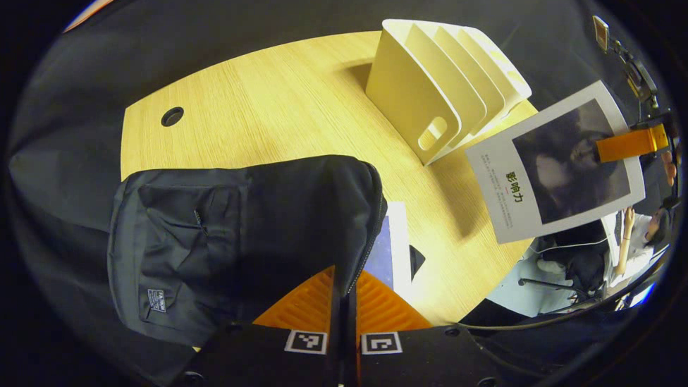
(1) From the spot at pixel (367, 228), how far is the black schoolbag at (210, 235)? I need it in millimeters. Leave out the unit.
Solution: 222
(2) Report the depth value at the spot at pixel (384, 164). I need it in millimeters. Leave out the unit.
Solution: 375
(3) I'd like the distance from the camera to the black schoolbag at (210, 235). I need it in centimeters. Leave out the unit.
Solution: 25.3
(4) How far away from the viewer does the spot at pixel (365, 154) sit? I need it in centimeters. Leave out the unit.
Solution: 37.5
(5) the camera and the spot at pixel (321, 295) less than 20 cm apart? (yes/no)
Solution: Yes
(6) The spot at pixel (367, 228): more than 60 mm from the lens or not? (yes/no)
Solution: Yes
